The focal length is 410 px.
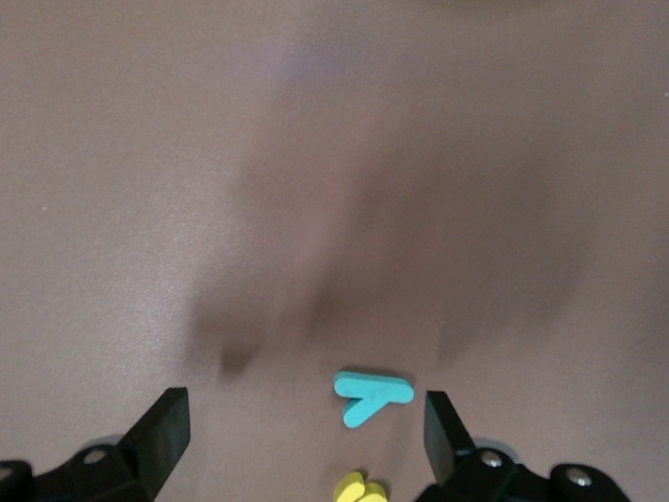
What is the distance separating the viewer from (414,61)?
0.559 ft

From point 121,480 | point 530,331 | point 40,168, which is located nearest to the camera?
point 121,480

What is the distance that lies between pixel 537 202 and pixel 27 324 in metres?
0.228

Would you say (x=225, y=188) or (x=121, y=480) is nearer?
(x=121, y=480)

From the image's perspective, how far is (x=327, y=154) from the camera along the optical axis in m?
0.172

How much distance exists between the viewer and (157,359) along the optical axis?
175 millimetres

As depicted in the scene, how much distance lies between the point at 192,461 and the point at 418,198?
155 millimetres

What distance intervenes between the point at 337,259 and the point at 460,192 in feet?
0.202

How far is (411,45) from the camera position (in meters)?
0.169

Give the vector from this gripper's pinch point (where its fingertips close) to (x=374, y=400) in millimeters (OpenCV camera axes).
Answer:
(27, 5, 14)

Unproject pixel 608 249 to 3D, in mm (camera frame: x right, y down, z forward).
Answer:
(126, -1, 185)

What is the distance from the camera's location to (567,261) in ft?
0.605

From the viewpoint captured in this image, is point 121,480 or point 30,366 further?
point 30,366

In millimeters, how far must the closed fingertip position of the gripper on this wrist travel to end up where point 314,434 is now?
31

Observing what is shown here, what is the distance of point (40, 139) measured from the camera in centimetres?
16.3

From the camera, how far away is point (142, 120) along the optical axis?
16.5 cm

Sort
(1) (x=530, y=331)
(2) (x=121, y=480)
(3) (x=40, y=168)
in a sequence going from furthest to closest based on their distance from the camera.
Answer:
(1) (x=530, y=331) → (3) (x=40, y=168) → (2) (x=121, y=480)

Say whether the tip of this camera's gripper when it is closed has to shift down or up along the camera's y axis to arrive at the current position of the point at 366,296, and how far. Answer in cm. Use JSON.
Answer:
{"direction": "up", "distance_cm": 4.0}

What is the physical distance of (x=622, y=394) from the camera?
0.194 meters

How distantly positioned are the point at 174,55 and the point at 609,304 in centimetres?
22.2

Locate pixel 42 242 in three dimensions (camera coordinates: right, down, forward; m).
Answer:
(-0.123, -0.004, 0.167)

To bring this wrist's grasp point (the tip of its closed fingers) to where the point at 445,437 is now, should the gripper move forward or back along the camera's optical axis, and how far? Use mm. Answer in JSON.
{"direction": "back", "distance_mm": 46}

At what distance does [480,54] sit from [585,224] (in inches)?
3.52

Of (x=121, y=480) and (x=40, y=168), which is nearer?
(x=121, y=480)

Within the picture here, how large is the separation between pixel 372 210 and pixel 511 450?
133 millimetres

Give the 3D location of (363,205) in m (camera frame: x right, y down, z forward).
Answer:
(0.011, -0.020, 0.175)

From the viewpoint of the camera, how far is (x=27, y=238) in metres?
0.166
